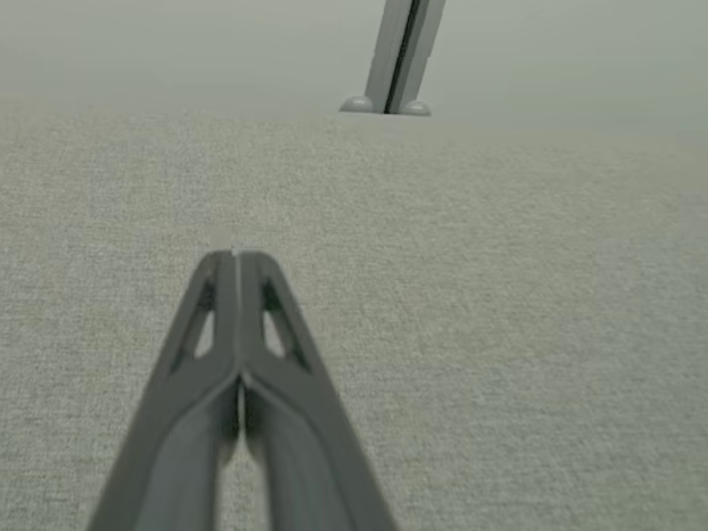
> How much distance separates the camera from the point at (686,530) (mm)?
Approx. 229 millimeters.
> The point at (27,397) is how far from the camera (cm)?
Approx. 21 centimeters.
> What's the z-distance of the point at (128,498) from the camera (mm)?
Approx. 63 millimeters.
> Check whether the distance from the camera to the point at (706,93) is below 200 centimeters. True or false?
True.
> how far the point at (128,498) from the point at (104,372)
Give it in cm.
Approx. 17 centimeters.
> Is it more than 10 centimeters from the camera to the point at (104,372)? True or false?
True.
